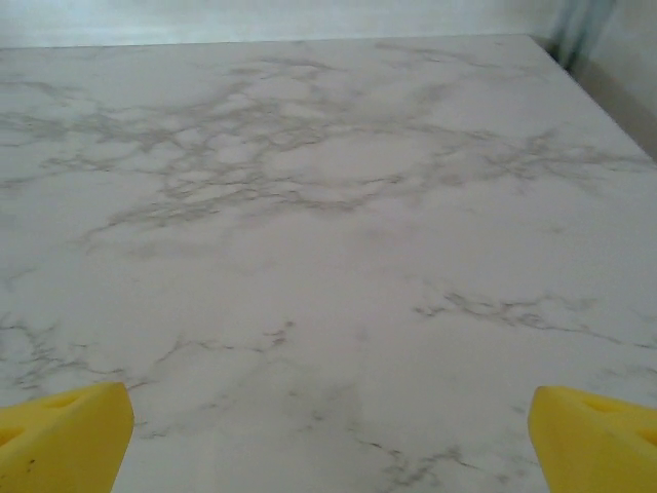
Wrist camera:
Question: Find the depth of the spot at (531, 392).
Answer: 7.1 inches

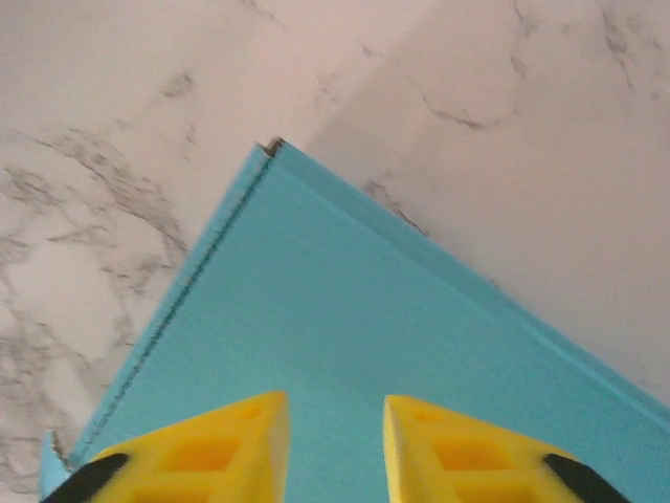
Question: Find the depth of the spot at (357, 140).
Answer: 5.6 inches

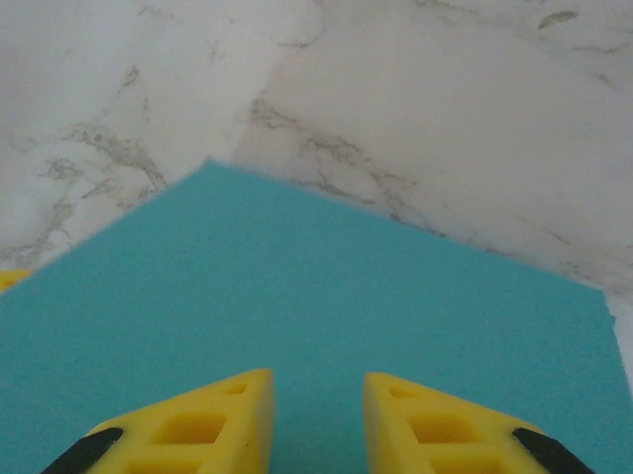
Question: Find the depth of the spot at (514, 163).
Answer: 7.1 inches

